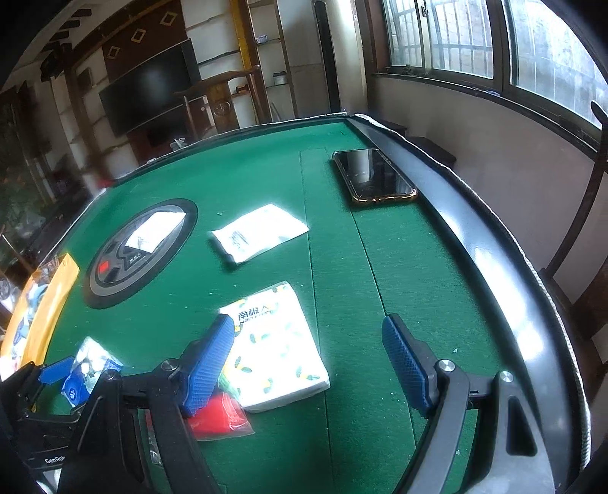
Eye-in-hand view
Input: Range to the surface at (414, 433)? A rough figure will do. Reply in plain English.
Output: The estimated depth of the surface at (414, 433) from the camera is 9 centimetres.
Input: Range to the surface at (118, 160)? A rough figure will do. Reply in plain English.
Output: The estimated depth of the surface at (118, 160) from the camera is 206 centimetres.
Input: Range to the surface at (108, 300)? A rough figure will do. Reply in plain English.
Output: The estimated depth of the surface at (108, 300) from the camera is 21 centimetres.
